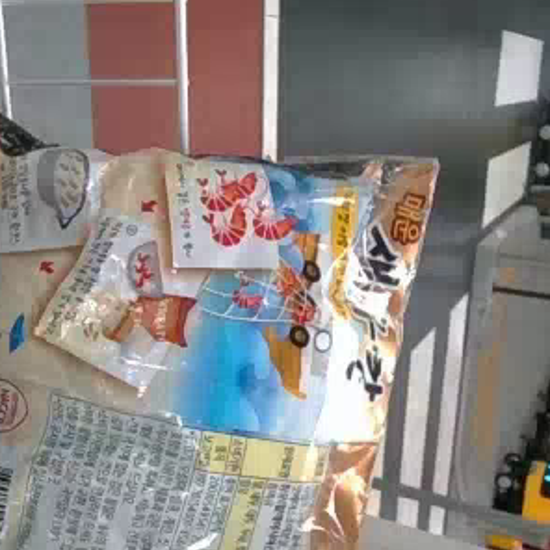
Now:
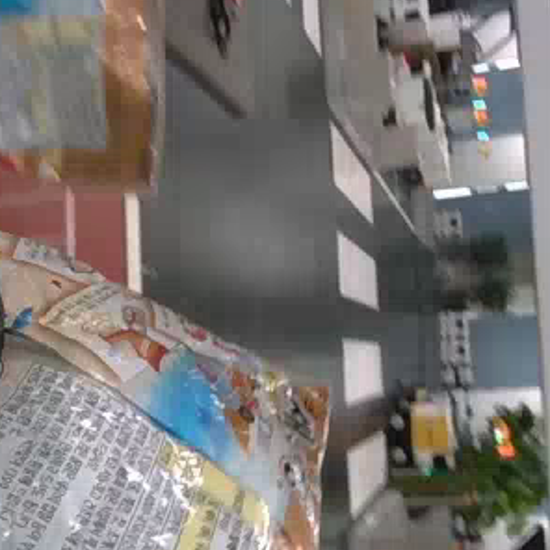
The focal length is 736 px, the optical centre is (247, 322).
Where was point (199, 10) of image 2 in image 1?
out of view
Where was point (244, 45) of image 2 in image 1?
out of view
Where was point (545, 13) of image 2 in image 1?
out of view
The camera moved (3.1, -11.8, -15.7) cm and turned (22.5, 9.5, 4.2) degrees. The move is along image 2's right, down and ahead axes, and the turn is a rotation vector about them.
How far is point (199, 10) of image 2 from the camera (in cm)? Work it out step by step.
Same point in image 1: out of view, so can't triangulate
Estimated depth ≈ 135.0 cm
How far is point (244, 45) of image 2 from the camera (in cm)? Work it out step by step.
Same point in image 1: out of view, so can't triangulate
Estimated depth ≈ 158.9 cm
